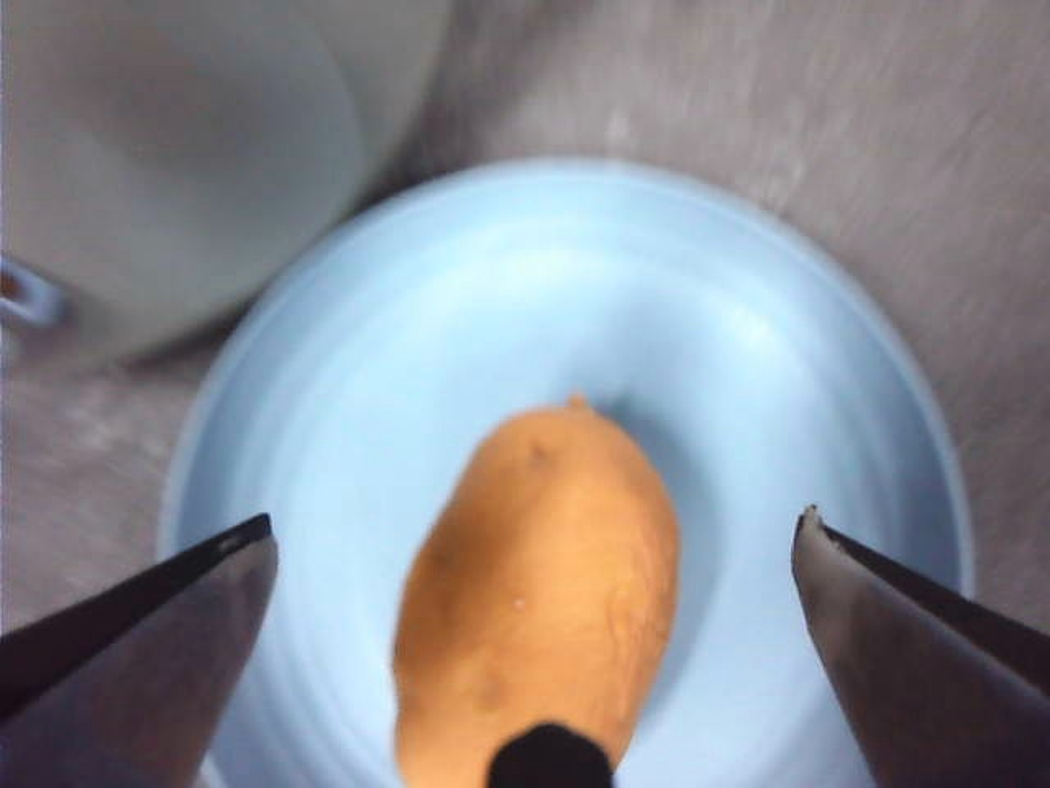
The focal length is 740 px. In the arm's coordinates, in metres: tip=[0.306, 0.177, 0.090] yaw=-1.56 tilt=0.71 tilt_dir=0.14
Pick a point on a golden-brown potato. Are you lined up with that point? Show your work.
Golden-brown potato: pixel (543, 596)
Spot straight below the gripper: (545, 546)
Gap right in the image: about 0.000 m
Gap up in the image: about -0.009 m
Image right, in the arm's axes = (cos(yaw), sin(yaw)) = (cos(-1.56), sin(-1.56)) = (0.011, -1.000)
Image up, in the arm's axes = (-sin(yaw), cos(yaw)) = (1.000, 0.011)
Move = gap right * image right + gap up * image up = 0.000 * (0.011, -1.000) + (-0.009) * (1.000, 0.011) = (-0.009, 0.000) m
Goal = tip + move = (0.306, 0.177) + (-0.009, 0.000) = (0.297, 0.177) m
Distance to move = sqrt((-0.009)^2 + 0.000^2) = 0.009 m
Lined up (within 0.02 m)? 0.009 < 0.02, so yes
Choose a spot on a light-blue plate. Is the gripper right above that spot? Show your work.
Light-blue plate: pixel (771, 363)
Spot straight below the gripper: (545, 546)
Gap right in the image: about 0.060 m
Gap up in the image: about 0.056 m
Image right, in the arm's axes = (cos(yaw), sin(yaw)) = (cos(-1.56), sin(-1.56)) = (0.011, -1.000)
Image up, in the arm's axes = (-sin(yaw), cos(yaw)) = (1.000, 0.011)
Move = gap right * image right + gap up * image up = 0.060 * (0.011, -1.000) + 0.056 * (1.000, 0.011) = (0.057, -0.059) m
Goal = tip + move = (0.306, 0.177) + (0.057, -0.059) = (0.363, 0.118) m
Distance to move = sqrt(0.057^2 + (-0.059)^2) = 0.082 m
Lined up (within 0.02 m)? 0.082 >= 0.02, so no
